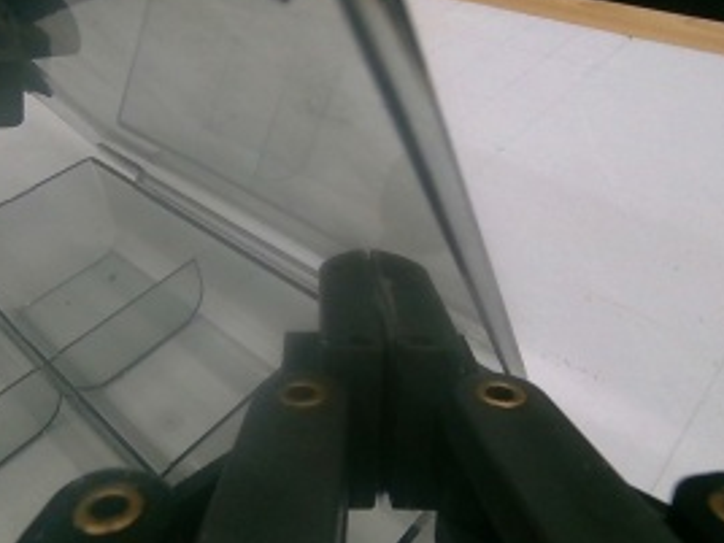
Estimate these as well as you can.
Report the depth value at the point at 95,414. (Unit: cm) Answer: 19
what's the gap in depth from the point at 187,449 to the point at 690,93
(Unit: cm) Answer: 15
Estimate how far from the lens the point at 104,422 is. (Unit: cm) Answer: 18
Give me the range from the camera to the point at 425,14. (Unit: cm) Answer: 42
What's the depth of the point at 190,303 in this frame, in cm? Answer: 22
